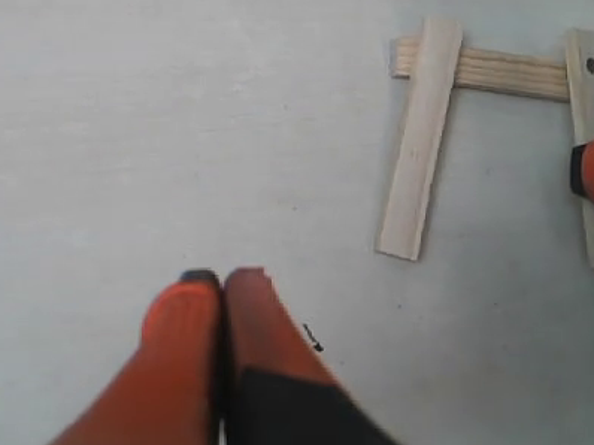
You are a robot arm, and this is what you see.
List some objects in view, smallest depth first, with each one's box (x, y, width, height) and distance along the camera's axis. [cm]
- wooden plank: [376, 18, 87, 243]; 36.2 cm
- wooden plank: [393, 37, 177, 66]; 37.6 cm

